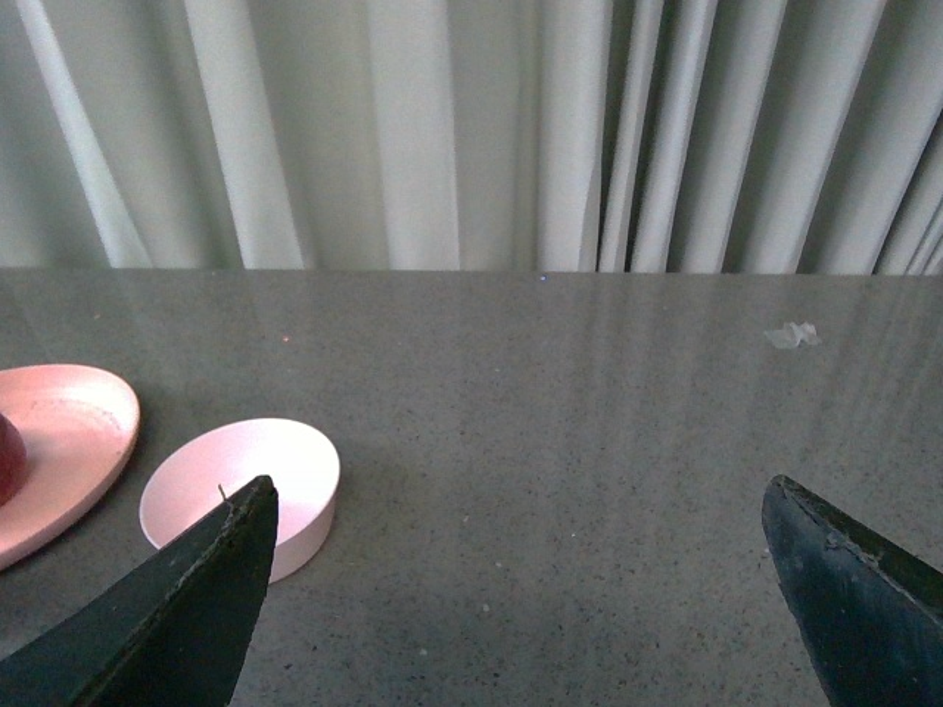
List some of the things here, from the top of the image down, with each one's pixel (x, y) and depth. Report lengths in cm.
1. white curtain: [641, 136], 61.8 cm
2. pink plate: [78, 424], 47.1 cm
3. dark red apple: [12, 449], 41.0 cm
4. pink plate: [302, 464], 40.9 cm

